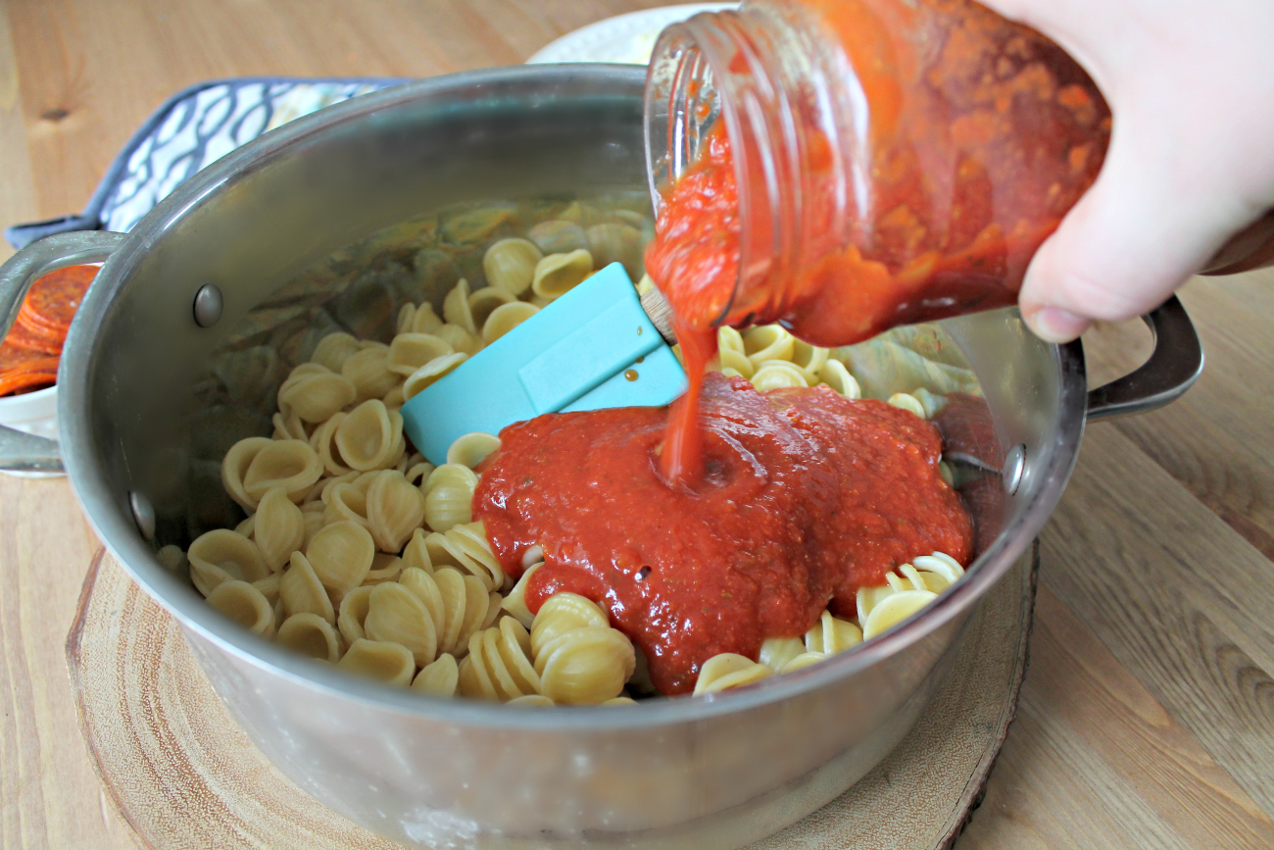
less depth (the pile of sauce in pot near (x=726, y=526) vs the pot handle near (x=1155, y=370)) = The pot handle.
the pile of sauce in pot near (x=726, y=526) overall length = 13.1 centimetres.
